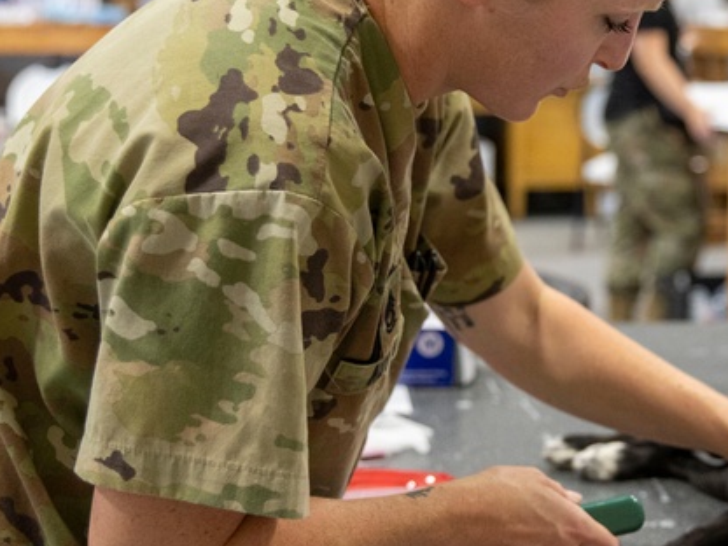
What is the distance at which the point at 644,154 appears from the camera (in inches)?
175

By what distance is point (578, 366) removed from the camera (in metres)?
1.40

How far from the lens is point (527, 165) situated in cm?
706

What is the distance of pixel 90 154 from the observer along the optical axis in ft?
3.03

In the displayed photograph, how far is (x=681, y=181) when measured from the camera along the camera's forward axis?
4.43 m

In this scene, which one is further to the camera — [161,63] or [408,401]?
[408,401]

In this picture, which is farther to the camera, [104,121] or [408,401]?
[408,401]

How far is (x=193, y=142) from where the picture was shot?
88cm

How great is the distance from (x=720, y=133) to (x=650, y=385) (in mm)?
3073

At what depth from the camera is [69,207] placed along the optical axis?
926 millimetres

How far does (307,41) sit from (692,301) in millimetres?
3705

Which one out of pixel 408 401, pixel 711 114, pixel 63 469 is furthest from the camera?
pixel 711 114

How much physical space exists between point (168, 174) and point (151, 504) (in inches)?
7.4

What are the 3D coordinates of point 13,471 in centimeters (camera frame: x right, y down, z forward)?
(-23, 13, 104)

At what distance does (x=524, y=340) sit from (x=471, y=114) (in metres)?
0.23

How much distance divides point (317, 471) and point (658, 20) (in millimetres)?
3380

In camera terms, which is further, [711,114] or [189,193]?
[711,114]

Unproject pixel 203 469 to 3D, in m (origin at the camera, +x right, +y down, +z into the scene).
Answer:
(-0.09, 0.11, 0.86)

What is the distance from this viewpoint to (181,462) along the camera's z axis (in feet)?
2.84

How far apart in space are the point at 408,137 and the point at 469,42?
0.26 feet

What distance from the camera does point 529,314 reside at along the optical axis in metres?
1.40

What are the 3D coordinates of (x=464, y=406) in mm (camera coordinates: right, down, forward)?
(122, 162, 1837)

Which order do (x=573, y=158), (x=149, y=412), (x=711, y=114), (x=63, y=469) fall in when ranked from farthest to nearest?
(x=573, y=158) → (x=711, y=114) → (x=63, y=469) → (x=149, y=412)
